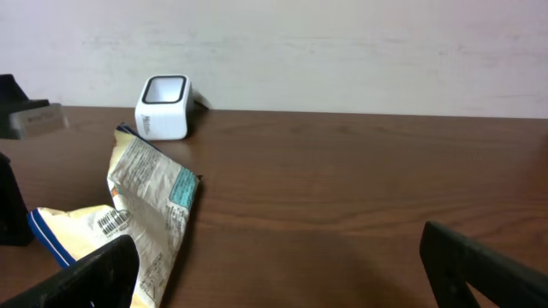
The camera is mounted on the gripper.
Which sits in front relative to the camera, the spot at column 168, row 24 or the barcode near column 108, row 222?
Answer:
The barcode near column 108, row 222.
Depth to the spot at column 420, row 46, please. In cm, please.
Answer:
51.5 cm.
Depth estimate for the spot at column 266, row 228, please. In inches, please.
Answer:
12.6 in.
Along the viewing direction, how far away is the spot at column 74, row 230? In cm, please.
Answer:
20.0 cm.
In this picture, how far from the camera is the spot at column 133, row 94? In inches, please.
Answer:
24.3 in.
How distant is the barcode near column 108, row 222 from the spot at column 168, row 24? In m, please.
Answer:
0.451 m.
